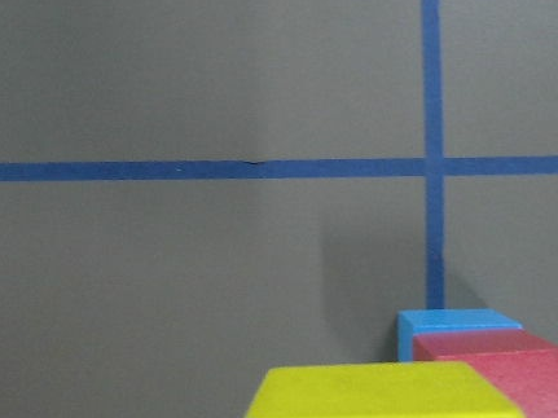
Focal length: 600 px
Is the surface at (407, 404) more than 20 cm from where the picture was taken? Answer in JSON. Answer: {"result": false}
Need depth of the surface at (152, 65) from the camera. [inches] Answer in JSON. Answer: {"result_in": 13.0}
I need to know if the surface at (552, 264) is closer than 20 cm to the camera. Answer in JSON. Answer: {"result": false}
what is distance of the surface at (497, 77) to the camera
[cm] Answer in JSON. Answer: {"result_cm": 31.7}
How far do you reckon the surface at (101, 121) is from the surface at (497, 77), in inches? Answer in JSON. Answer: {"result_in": 8.5}
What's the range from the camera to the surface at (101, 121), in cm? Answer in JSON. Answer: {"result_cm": 33.3}
